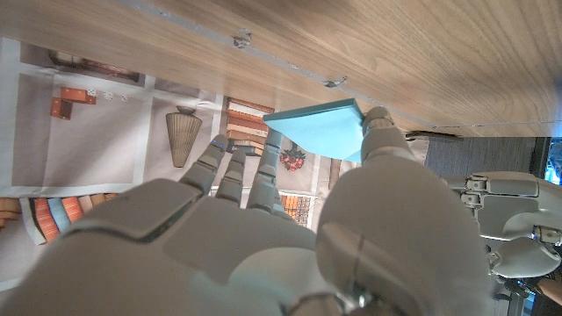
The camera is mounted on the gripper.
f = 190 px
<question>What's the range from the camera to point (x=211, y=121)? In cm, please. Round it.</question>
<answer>Somewhere near 50 cm.</answer>
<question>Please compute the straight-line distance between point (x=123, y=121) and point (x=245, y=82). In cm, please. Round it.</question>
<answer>I'd say 27 cm.</answer>
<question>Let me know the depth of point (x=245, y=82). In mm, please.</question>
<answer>Roughly 378 mm from the viewpoint.</answer>
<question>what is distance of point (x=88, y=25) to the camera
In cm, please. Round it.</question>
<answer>Estimated at 24 cm.</answer>
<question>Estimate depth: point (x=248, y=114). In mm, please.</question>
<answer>547 mm or so.</answer>
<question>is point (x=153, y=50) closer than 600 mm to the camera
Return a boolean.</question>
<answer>true</answer>
